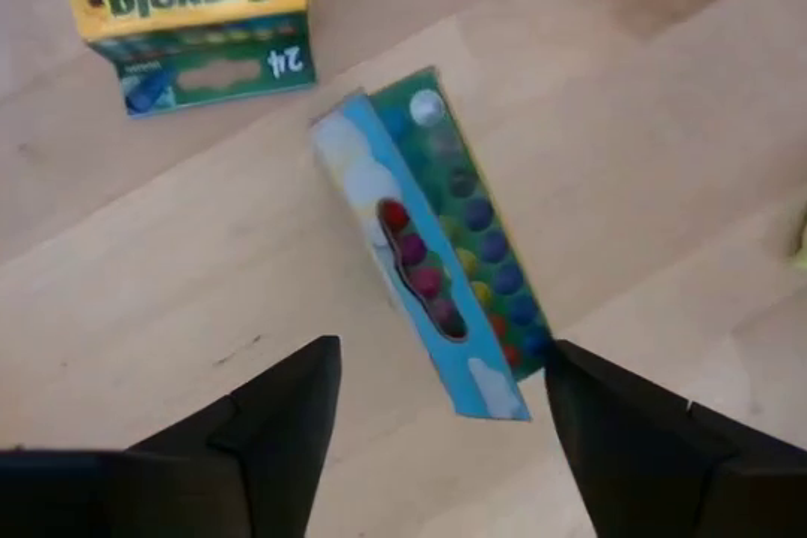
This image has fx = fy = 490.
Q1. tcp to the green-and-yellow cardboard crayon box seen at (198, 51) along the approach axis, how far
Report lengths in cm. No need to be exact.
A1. Something like 9 centimetres.

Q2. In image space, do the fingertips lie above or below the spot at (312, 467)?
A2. In the picture, the fingertips are above the spot at (312, 467).

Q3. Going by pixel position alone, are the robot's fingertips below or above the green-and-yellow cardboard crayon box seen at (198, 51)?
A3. In the image, the robot's fingertips are below the green-and-yellow cardboard crayon box seen at (198, 51).

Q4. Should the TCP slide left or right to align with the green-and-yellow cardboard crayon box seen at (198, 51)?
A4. My answer: left.

